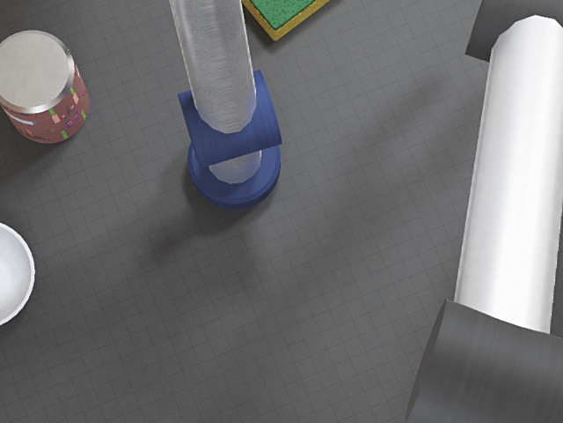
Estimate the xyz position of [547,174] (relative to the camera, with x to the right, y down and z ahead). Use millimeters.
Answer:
(168, -24, 918)

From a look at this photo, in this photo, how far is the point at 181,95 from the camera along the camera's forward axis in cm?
116.1

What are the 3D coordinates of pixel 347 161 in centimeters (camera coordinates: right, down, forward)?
(6.1, -4.6, 133.7)

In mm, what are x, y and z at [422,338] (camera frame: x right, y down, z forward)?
(127, 114, 1304)

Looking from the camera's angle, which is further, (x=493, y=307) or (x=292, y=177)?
(x=292, y=177)

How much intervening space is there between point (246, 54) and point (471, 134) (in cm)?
33.8

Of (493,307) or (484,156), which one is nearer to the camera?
(493,307)

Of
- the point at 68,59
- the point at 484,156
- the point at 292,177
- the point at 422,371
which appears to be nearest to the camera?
the point at 422,371

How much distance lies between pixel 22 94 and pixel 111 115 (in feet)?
0.418

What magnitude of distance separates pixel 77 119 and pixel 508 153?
20.11 inches

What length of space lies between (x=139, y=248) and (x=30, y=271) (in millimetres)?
100

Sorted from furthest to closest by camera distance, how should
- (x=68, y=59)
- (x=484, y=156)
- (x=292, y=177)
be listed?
(x=292, y=177) > (x=68, y=59) > (x=484, y=156)

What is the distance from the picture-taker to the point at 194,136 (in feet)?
3.754

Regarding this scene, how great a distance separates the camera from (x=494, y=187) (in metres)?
0.911

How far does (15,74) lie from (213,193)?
0.663ft

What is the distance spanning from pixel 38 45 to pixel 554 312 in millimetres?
514

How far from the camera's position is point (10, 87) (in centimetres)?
123.5

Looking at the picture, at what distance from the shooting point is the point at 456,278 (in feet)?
4.314

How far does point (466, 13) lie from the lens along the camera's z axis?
53.80 inches

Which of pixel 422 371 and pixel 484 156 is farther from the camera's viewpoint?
pixel 484 156

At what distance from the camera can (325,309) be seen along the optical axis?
4.293ft

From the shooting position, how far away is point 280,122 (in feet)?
4.409

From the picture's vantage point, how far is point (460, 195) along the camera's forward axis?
133.1 centimetres
